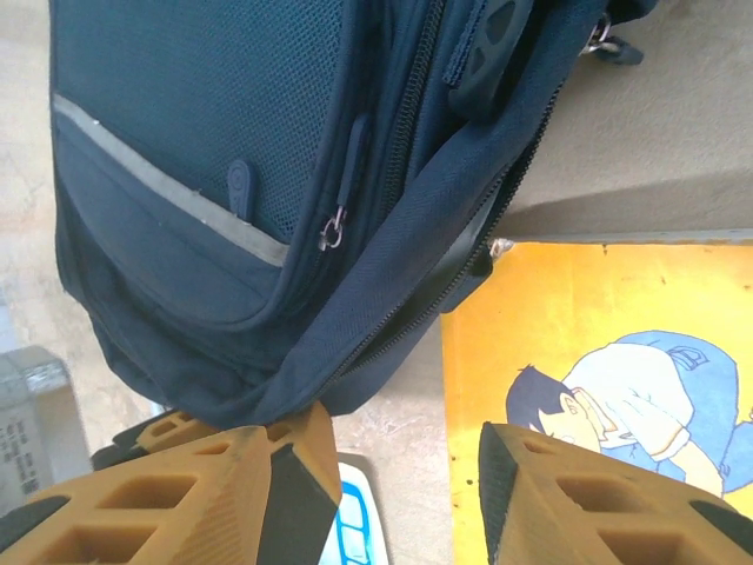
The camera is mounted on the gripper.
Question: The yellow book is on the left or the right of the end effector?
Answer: In the photo, the yellow book is found to the right of the gripper.

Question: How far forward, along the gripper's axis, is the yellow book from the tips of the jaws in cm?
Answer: Along the tool axis, the yellow book sits beyond the tool tip by 5.7 centimetres.

